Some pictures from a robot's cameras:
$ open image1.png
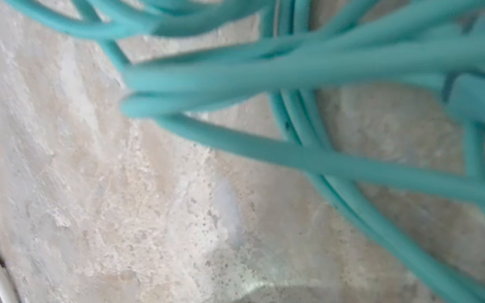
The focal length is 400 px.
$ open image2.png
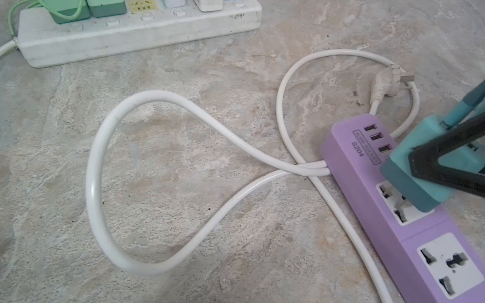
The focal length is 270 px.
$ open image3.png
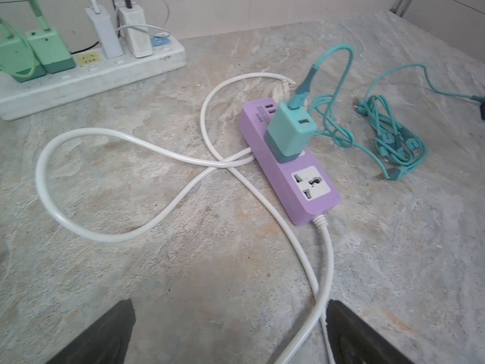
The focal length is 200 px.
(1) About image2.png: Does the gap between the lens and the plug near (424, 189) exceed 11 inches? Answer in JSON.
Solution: {"result": false}
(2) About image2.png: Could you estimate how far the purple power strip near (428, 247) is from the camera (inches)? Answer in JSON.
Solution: {"result_in": 7.1}
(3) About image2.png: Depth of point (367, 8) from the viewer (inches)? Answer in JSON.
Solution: {"result_in": 18.5}
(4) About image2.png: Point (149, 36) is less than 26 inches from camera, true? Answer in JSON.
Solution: {"result": true}
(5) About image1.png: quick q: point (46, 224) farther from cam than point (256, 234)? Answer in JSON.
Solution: {"result": true}
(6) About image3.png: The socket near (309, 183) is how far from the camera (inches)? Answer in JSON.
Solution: {"result_in": 8.9}
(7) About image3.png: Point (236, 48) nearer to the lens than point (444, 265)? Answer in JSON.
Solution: {"result": false}
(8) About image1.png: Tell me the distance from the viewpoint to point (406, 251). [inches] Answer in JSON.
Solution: {"result_in": 3.0}
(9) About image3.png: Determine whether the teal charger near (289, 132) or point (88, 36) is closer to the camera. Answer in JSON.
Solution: {"result": "teal charger near (289, 132)"}
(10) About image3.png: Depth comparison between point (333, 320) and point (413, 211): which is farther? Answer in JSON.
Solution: {"result": "point (413, 211)"}
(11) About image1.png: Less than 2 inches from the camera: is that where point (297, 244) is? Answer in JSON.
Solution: {"result": false}
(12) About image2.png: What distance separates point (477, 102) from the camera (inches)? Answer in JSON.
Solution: {"result_in": 5.9}
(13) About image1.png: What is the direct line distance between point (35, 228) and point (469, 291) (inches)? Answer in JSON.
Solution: {"result_in": 8.2}
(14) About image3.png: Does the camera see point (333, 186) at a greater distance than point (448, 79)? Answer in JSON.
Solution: {"result": false}
